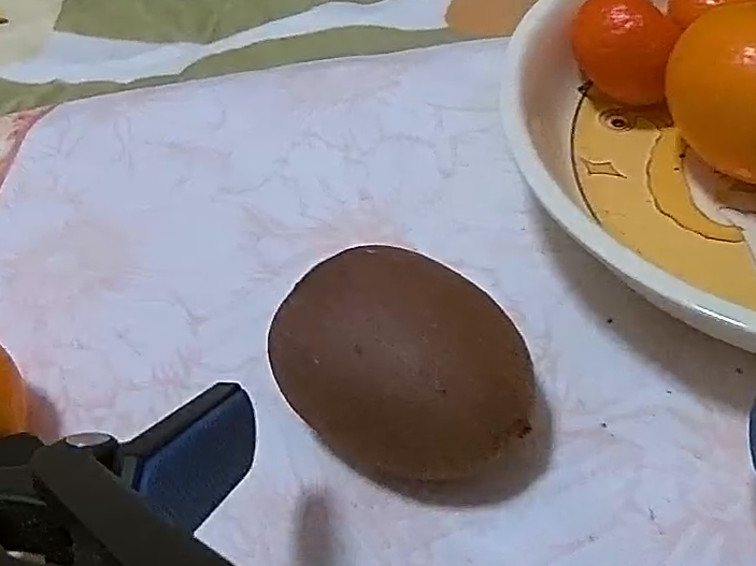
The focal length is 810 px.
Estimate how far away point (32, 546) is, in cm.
8.0
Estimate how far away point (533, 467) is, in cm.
17.5
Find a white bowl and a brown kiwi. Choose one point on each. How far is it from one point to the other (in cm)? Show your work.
White bowl: pixel (540, 144), depth ≈ 21.2 cm
Brown kiwi: pixel (400, 380), depth ≈ 16.1 cm
Offset across the image ≈ 6.1 cm
Depth offset = 21.2 - 16.1 = 5.1 cm
Total distance = √(offset across the image² + depth offset²) = √(6.1² + 5.1²) = 8.0 cm
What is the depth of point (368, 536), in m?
0.17
